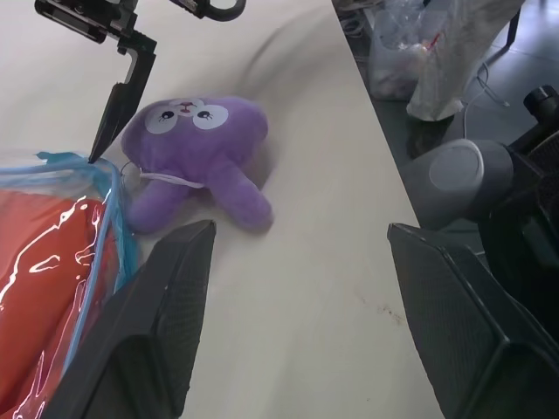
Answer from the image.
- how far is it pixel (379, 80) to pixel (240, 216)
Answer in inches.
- Estimated: 39.8 inches.
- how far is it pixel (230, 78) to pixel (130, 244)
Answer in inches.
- Estimated: 7.3 inches.
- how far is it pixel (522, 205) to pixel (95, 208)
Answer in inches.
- Estimated: 14.1 inches.
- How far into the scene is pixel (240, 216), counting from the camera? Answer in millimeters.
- That's 225 millimeters.
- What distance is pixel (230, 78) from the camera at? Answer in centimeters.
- 32.3 centimeters.
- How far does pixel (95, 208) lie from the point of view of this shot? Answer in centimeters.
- It's about 21.4 centimeters away.
